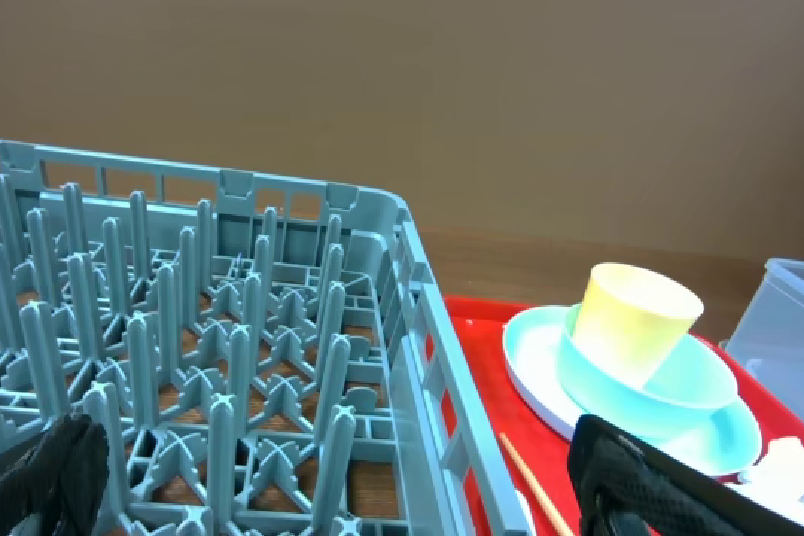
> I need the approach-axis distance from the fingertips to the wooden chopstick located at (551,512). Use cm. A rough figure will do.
around 12 centimeters
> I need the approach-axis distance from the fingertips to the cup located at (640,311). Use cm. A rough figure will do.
around 21 centimeters
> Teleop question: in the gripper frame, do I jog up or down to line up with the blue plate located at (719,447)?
down
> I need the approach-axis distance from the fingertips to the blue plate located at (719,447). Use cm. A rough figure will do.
around 17 centimeters
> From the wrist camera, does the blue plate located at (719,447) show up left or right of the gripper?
right
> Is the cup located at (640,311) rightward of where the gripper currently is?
yes
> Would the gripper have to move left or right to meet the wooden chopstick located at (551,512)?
right
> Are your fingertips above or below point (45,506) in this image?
above
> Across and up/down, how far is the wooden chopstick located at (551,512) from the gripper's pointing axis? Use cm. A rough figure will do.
right by 13 centimeters / down by 18 centimeters
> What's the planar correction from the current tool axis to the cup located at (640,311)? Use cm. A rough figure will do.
right by 21 centimeters / down by 10 centimeters
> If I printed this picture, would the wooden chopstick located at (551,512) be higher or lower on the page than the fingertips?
lower
